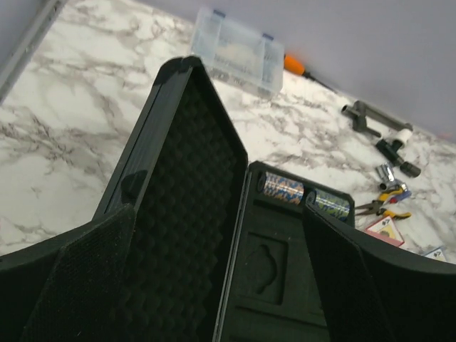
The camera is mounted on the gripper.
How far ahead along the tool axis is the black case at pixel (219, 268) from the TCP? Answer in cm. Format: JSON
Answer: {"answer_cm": 6.2}
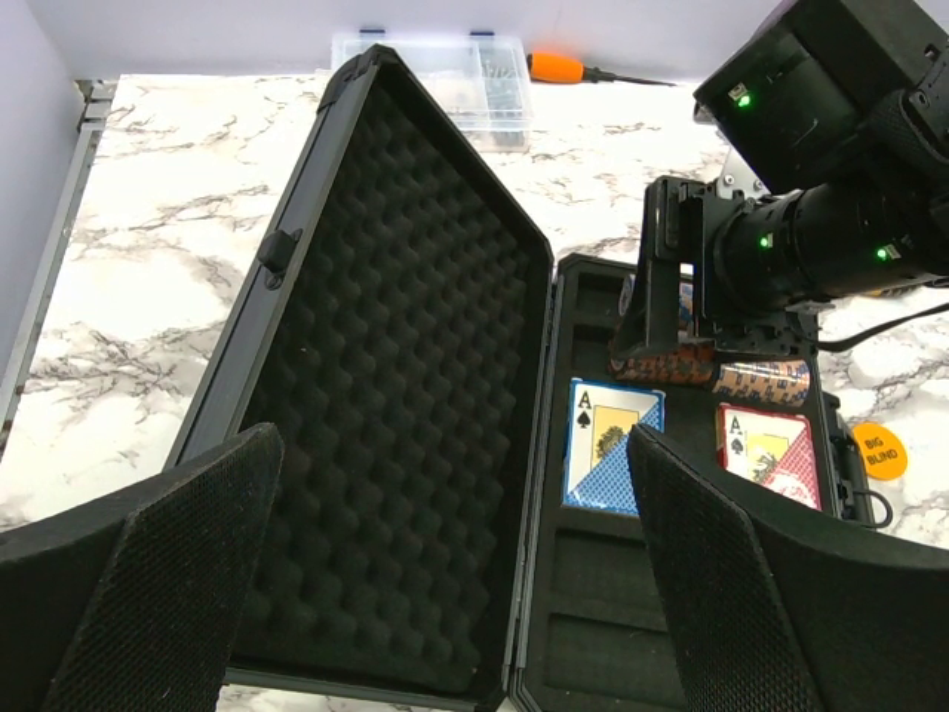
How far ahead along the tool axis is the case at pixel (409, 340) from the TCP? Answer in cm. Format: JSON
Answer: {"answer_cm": 15.0}
